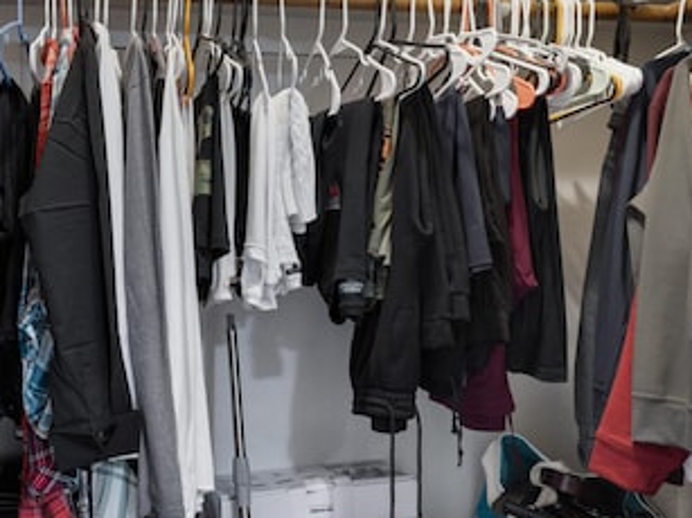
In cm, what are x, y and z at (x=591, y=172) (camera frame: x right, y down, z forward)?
(63, -23, 203)

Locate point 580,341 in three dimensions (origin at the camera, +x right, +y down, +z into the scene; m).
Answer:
(0.43, 0.16, 1.43)

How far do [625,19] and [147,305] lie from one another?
1.19 m

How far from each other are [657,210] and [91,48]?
3.12 feet

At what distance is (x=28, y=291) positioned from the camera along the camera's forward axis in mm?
1080

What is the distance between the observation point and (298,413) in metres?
1.79

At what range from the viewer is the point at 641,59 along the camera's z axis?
2049mm

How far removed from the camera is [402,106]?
4.31ft

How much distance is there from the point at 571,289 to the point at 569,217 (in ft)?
0.65

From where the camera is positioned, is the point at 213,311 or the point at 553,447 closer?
the point at 213,311

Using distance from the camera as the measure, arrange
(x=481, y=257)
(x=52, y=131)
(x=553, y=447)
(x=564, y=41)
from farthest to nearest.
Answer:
(x=553, y=447), (x=564, y=41), (x=481, y=257), (x=52, y=131)

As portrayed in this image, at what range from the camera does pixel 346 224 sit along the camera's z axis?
4.18 ft

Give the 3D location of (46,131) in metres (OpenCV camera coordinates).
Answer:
(-0.49, -0.21, 1.07)

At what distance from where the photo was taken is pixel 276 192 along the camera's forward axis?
126 cm

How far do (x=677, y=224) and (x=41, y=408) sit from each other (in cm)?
105

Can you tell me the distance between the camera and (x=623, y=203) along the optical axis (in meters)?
1.38

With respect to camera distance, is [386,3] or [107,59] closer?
[107,59]

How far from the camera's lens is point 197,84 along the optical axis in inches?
51.9

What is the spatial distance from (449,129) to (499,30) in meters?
0.38

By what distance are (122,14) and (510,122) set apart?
87cm

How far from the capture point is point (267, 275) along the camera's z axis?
1.25m

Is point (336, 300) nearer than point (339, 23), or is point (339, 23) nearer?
point (336, 300)

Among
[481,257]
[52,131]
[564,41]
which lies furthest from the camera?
[564,41]
